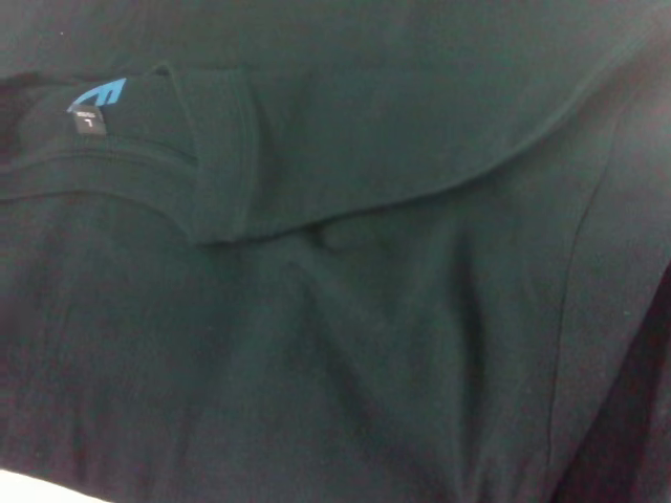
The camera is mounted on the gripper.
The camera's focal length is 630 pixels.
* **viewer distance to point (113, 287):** 0.288 m
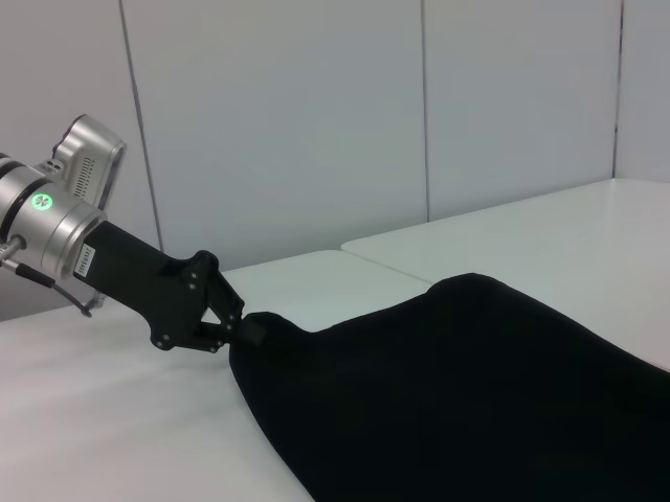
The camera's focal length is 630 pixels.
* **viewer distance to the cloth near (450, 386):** 0.450 m
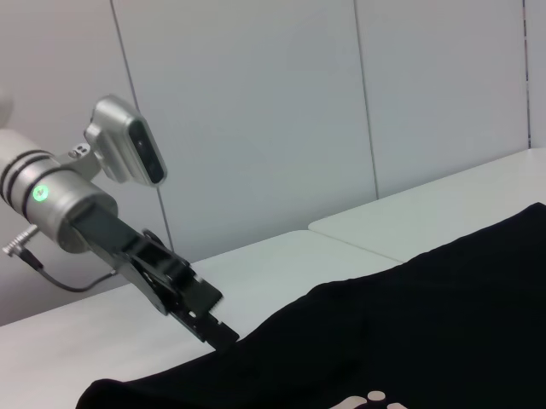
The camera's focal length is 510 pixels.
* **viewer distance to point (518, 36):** 1.049 m
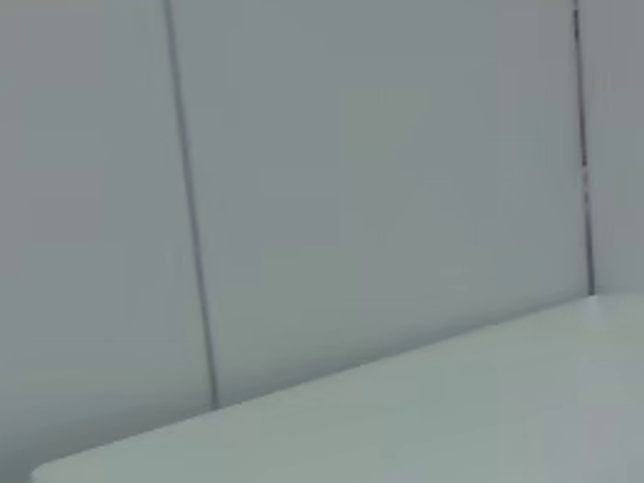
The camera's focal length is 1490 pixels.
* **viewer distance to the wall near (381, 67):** 1.127 m
